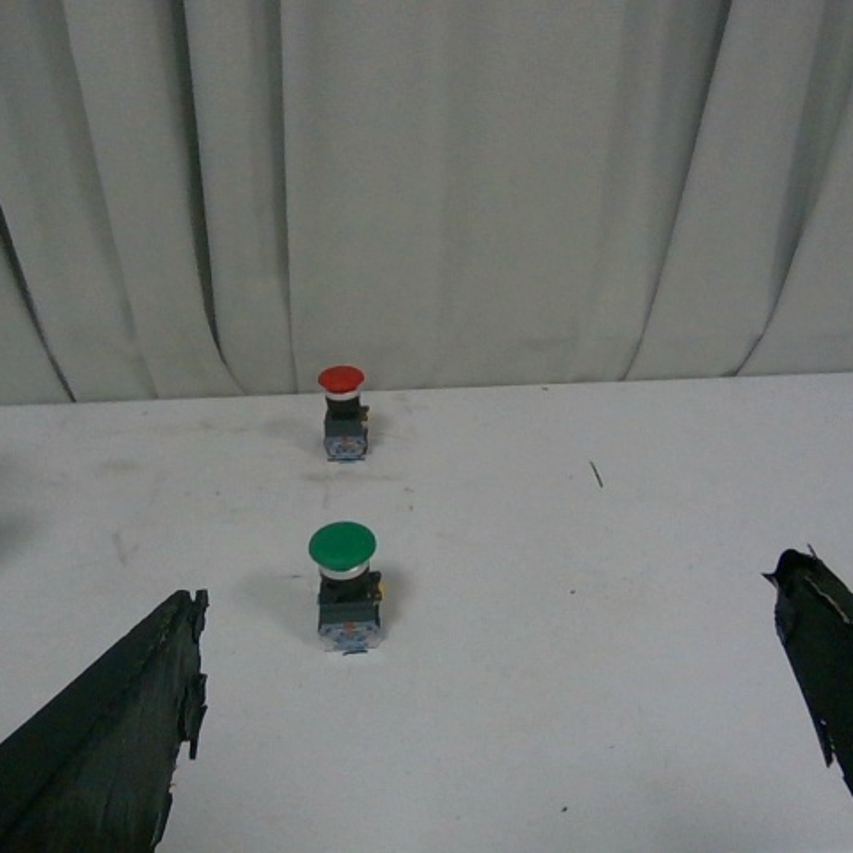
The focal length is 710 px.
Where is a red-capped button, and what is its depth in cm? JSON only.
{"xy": [338, 381], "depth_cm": 58.3}
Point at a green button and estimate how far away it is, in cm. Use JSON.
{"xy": [342, 546], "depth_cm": 40.0}
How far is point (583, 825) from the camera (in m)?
0.336
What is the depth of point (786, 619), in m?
0.099
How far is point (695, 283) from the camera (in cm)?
64.2
